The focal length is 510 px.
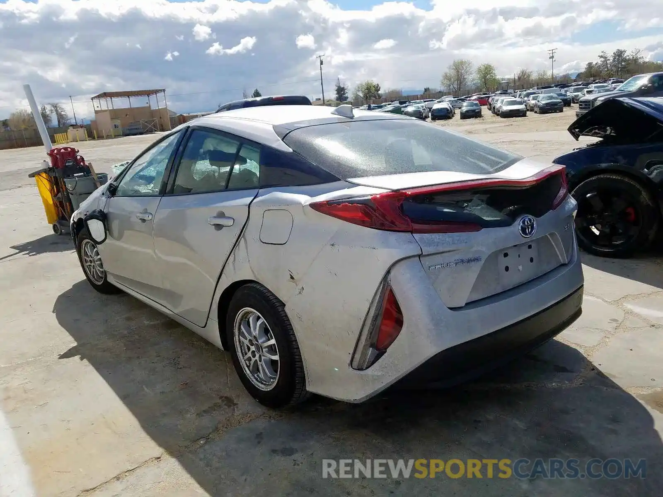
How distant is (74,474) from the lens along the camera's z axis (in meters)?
2.44

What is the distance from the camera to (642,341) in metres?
3.34

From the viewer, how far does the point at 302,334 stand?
2.42 metres

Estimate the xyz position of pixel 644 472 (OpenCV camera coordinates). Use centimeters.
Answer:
(133, 95, 217)

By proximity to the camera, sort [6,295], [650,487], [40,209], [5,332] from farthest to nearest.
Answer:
[40,209] → [6,295] → [5,332] → [650,487]

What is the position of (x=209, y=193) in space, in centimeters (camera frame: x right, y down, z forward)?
(-72, -33, 303)

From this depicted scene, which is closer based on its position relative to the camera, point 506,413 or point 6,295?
point 506,413

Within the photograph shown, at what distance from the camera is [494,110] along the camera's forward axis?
39.8 m

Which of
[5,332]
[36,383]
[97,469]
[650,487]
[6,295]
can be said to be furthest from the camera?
[6,295]

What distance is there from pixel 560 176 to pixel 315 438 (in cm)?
191

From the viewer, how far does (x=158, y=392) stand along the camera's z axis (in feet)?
10.3

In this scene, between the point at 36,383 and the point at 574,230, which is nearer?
the point at 574,230

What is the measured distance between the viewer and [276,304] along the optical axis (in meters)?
2.50

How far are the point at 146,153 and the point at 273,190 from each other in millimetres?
1843

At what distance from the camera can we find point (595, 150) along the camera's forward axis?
16.2 ft

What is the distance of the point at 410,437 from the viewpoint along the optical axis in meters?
2.51

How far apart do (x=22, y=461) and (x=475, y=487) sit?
86.7 inches

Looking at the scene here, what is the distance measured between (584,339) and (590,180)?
204 cm

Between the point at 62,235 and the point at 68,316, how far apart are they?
3.70 metres

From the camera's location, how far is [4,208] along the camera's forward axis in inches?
416

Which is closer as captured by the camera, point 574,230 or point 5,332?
point 574,230

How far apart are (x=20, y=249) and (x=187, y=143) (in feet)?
15.7

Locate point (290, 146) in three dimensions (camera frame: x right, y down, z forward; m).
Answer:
(-0.21, -0.53, 2.67)
